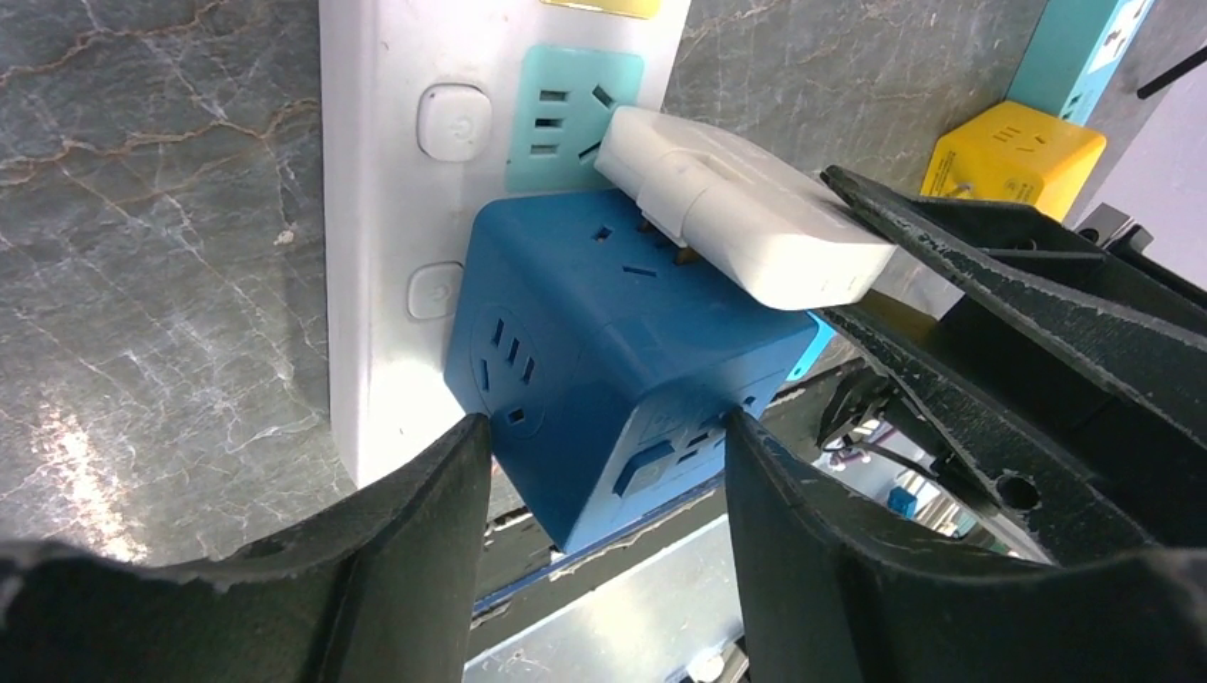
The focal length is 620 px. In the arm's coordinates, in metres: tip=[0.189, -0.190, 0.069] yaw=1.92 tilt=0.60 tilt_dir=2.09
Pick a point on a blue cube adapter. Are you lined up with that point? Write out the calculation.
Blue cube adapter: at (612, 370)
Spot straight below the gripper: (605, 420)
Error right in the picture: about -0.008 m
Error up in the picture: about 0.037 m
Picture right, in the arm's axes = (cos(yaw), sin(yaw)) = (cos(1.92), sin(1.92)) = (-0.342, 0.940)
Picture up, in the arm's axes = (-sin(yaw), cos(yaw)) = (-0.940, -0.342)
Move = error right * picture right + error up * picture up = -0.008 * (-0.342, 0.940) + 0.037 * (-0.940, -0.342) = (-0.032, -0.020) m
New position = tip + move = (0.189, -0.190) + (-0.032, -0.020) = (0.157, -0.210) m
Distance to move = sqrt((-0.032)^2 + (-0.020)^2) = 0.038 m
Lined up (within 0.02 m)? 0.038 >= 0.02, so no
